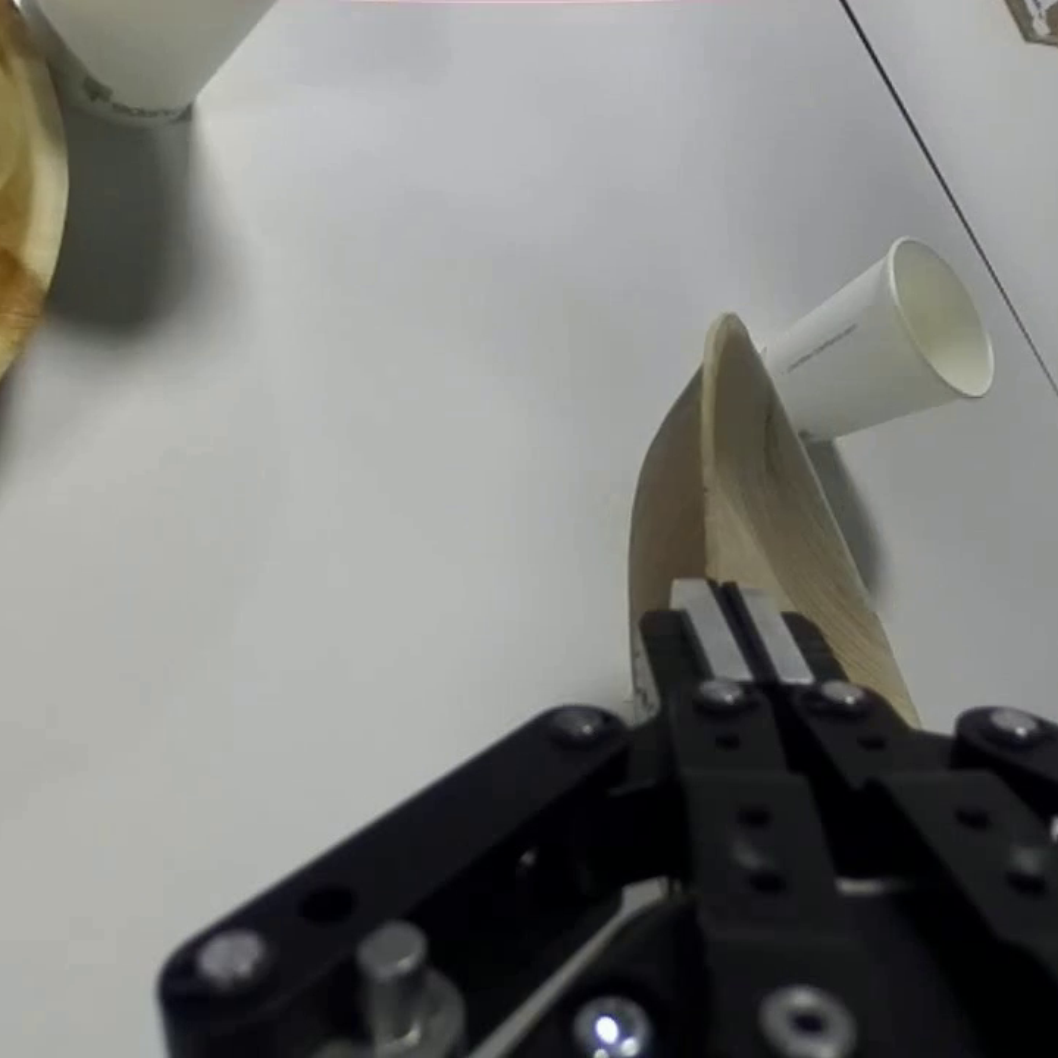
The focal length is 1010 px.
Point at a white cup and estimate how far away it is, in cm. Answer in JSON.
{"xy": [882, 354], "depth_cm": 44.3}
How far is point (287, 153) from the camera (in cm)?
36.6
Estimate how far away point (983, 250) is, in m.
0.766
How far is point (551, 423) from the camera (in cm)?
40.8
